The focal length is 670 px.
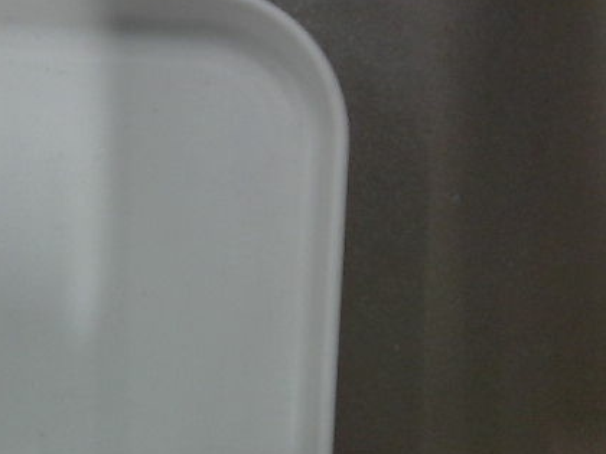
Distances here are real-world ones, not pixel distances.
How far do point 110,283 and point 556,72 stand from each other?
0.384 ft

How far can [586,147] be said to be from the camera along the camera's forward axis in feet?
0.534

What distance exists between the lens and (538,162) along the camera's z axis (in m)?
0.162

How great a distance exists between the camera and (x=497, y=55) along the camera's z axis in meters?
0.162

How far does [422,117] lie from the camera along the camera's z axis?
0.528 ft

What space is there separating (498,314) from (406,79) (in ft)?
0.195

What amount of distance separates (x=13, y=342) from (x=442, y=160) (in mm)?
110

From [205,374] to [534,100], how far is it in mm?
101

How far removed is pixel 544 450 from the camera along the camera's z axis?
0.529 ft

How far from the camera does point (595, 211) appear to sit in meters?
0.163

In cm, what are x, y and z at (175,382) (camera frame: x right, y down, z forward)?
(-3.0, 3.6, 15.6)

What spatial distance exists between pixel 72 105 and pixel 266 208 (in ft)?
0.173

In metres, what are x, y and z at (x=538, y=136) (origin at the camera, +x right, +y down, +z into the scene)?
(0.055, -0.022, 0.162)

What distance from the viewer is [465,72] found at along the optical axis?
0.530ft

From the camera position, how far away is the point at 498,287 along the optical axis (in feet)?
0.529

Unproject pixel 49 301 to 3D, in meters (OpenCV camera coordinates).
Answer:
(-0.060, 0.018, 0.154)

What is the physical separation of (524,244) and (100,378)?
10.4 cm

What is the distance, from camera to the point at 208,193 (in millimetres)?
156
